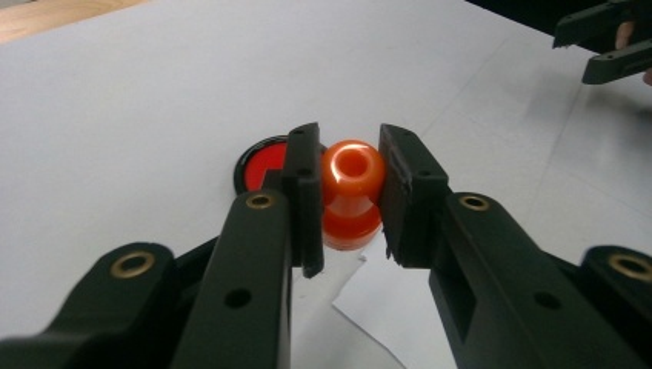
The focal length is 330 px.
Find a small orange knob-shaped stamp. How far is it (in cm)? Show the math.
Position in the image: (351, 160)
Edges: (352, 140), (352, 248)
Apparent size = 248 − 140 = 108 px
Actual size ≈ 3.5 cm
Depth = focal length × actual size / apparent size = 330 × 3.5 / 108 = 10.7 cm
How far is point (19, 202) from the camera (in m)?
0.175
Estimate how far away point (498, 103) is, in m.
0.308
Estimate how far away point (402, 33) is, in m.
0.369
